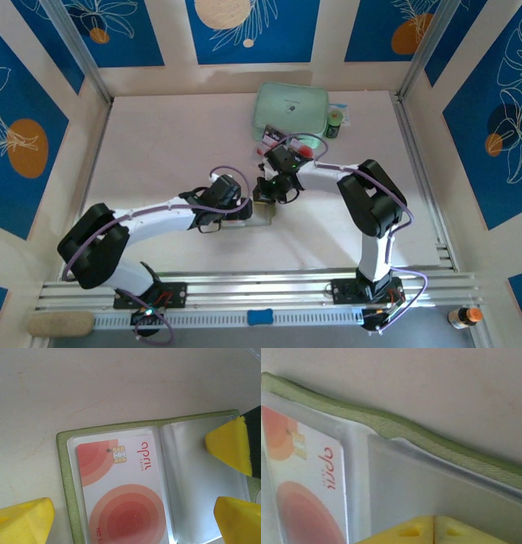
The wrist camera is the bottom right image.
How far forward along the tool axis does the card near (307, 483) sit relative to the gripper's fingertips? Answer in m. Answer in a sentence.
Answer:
For the fingertips to be even with the card near (307, 483), the arm must advance 0.039 meters.
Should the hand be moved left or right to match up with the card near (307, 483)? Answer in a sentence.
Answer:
In this image, the card near (307, 483) sits on the gripper's left.
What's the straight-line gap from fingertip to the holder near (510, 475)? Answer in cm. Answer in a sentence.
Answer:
The straight-line distance between the gripper tips and the holder near (510, 475) is 2.9 centimeters.
